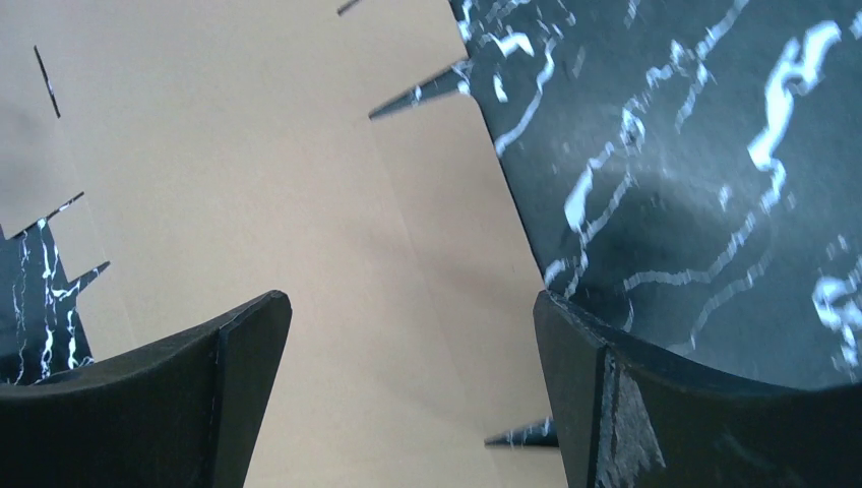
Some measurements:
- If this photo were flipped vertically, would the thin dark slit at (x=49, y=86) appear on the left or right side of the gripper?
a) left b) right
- a
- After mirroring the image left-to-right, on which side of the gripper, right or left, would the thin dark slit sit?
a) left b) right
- b
